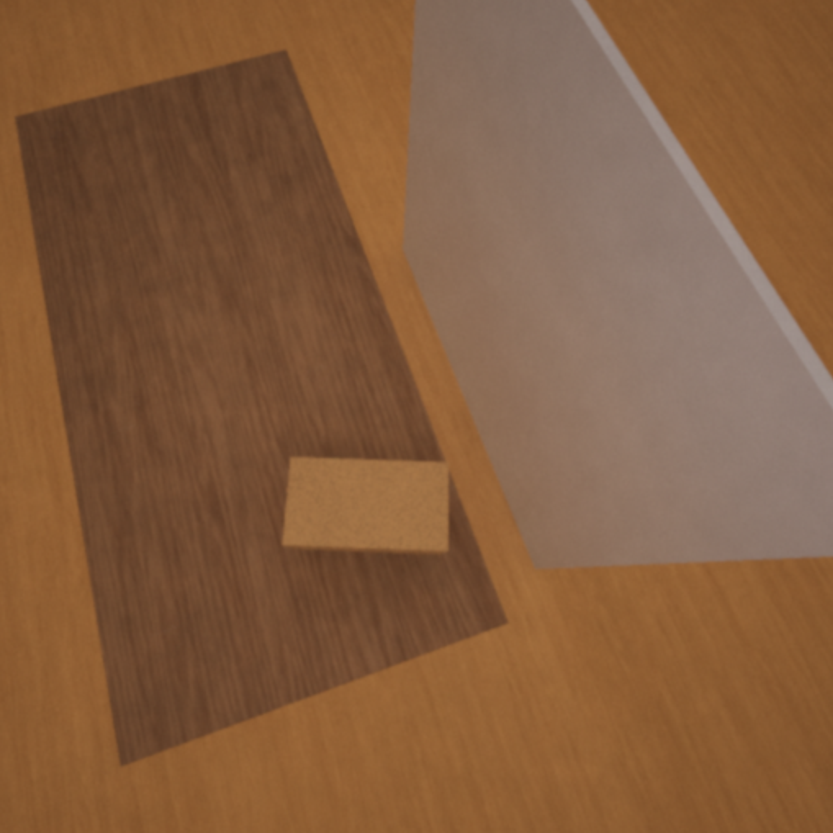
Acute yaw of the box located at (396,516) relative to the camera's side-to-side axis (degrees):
1
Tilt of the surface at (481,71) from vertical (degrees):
0
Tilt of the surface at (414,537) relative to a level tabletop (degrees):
0
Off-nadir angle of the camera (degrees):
20
